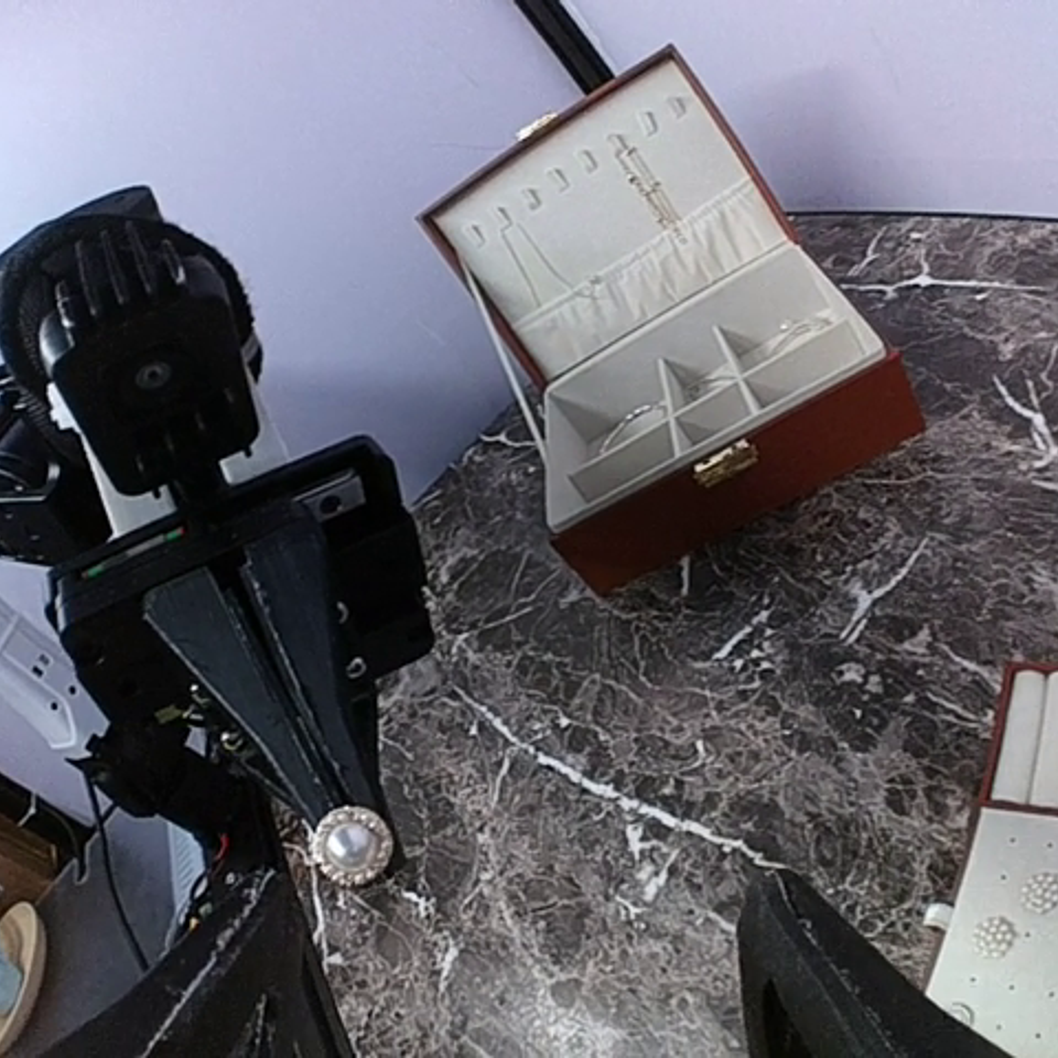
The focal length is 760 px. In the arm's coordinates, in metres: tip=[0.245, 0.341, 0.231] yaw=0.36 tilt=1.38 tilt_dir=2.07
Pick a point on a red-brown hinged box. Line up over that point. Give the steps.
Red-brown hinged box: at (781, 452)
Spot straight below the gripper: below the picture
Offset right in the picture ≈ 0.050 m
Offset up in the picture ≈ 0.302 m
Picture right, in the arm's axes = (cos(yaw), sin(yaw)) = (cos(0.36), sin(0.36)) = (0.936, 0.352)
Picture up, in the arm's axes = (-sin(yaw), cos(yaw)) = (-0.352, 0.936)
Move = offset right × picture right + offset up × picture up = 0.050 × (0.936, 0.352) + 0.302 × (-0.352, 0.936) = (-0.060, 0.300) m
New position = tip + move = (0.245, 0.341) + (-0.060, 0.300) = (0.185, 0.641) m
Distance to move = √((-0.060)² + 0.300²) = 0.306 m
Already lined up (within 0.02 m)? 0.306 ≥ 0.02, so no
